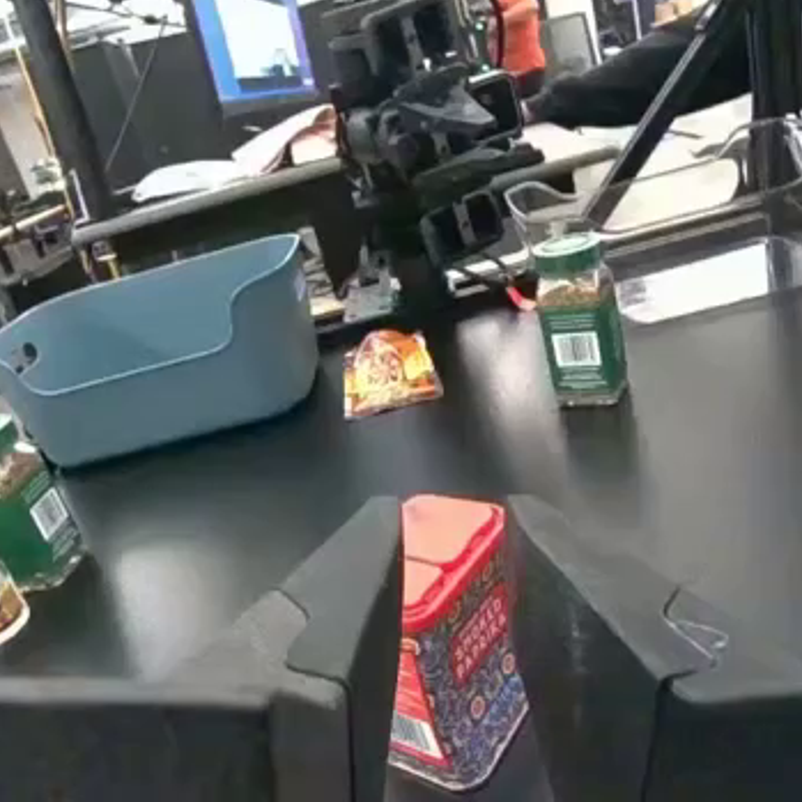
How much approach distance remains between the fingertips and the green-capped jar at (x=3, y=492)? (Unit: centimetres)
30.2
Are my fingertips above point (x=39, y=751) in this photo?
yes
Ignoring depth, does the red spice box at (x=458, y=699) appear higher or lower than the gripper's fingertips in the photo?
lower
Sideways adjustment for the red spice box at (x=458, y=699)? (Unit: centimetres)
right: 1.3
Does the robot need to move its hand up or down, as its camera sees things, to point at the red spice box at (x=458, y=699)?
down
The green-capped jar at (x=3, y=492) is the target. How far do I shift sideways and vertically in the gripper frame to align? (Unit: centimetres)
left: 24.1; down: 15.2
